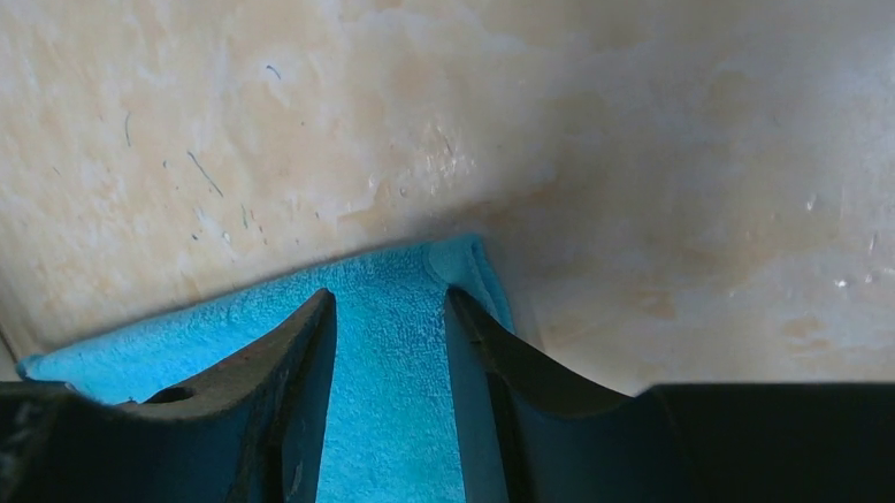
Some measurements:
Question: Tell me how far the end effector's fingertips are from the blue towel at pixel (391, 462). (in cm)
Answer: roughly 9.3 cm

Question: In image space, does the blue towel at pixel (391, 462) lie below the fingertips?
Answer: yes

